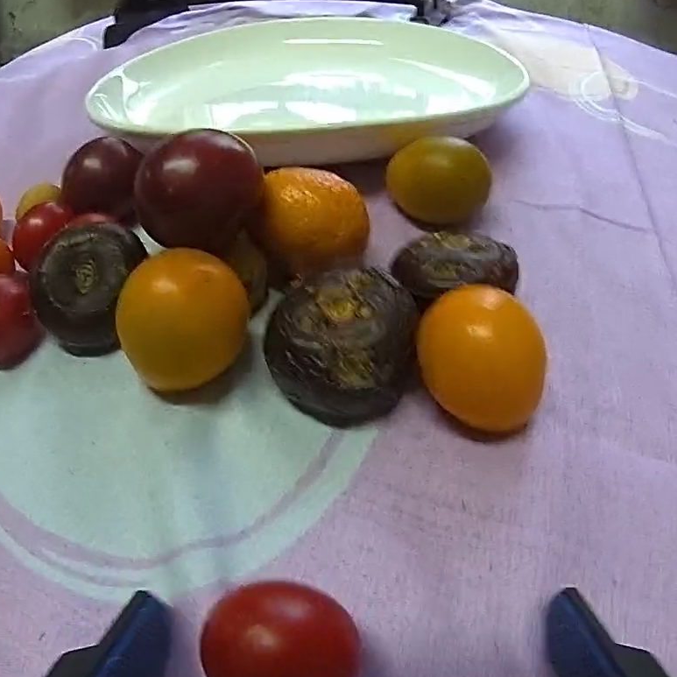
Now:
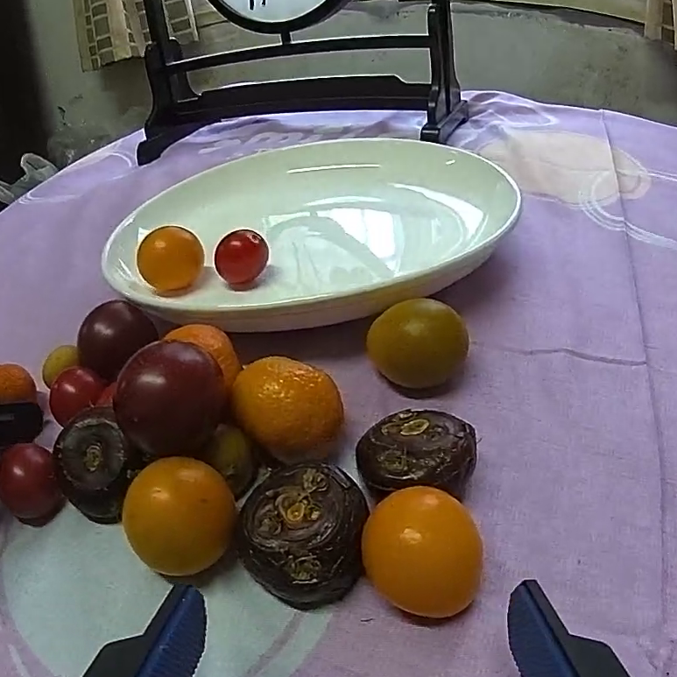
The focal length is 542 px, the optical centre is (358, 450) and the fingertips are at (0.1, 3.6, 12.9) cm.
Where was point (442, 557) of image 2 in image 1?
[510, 357]
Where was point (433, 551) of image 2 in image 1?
[500, 348]
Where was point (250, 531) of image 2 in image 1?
[288, 330]
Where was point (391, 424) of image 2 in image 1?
[428, 241]
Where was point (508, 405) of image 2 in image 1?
[529, 249]
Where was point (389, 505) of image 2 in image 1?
[445, 304]
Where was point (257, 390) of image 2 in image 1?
[283, 193]
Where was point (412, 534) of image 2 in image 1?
[479, 329]
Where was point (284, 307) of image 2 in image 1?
[300, 133]
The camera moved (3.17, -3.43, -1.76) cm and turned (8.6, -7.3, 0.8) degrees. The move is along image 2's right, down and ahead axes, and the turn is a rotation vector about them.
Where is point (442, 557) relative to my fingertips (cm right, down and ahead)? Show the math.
Same point in image 1: (510, 357)
Lens distortion: small
Corrected for the turn = (510, 357) rotated by (-8.6, 7.3, -0.8) degrees = (584, 434)
Shift in x = 584 - 442 = 142 px
Pixels from centre = 584 - 358 = 226 px
Depth = (focal length * move right - pixels from centre * move ahead) / shift = (542 * 3.17 - 226 * (-1.76)) / 142 = (1718.14 - (-397.76)) / 142 = 2115.9 / 142 = 14.9 cm
Right of the camera = (x - centre x) * depth / focal length = (442 - 358) * 14.9 / 542 = 2.3 cm
Down from the camera = (y - centre y) * depth / focal length = (557 - 450) * 14.9 / 542 = 2.9 cm
Offset = (right, down, depth) - fingertips = (2.3, 2.9, 14.9) - (0.1, 3.6, 12.9) = (2.2, -0.7, 2.0) cm
Between the fingers? no
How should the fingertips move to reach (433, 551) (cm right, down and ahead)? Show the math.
Same point in image 1: (500, 348)
Lens distortion: small
Corrected for the turn = (500, 348) rotated by (-8.6, 7.3, -0.8) degrees = (573, 426)
Shift in x = 573 - 433 = 140 px
Pixels from centre = 573 - 358 = 215 px
Depth = (focal length * move right - pixels from centre * move ahead) / shift = (542 * 3.17 - 215 * (-1.76)) / 140 = (1718.14 - (-378.4)) / 140 = 2096.54 / 140 = 15.0 cm
Right of the camera = (x - centre x) * depth / focal length = (433 - 358) * 15.0 / 542 = 2.1 cm
Down from the camera = (y - centre y) * depth / focal length = (551 - 450) * 15.0 / 542 = 2.8 cm
Offset = (right, down, depth) - fingertips = (2.1, 2.8, 15.0) - (0.1, 3.6, 12.9) = (2.0, -0.8, 2.1) cm
Between the fingers? no
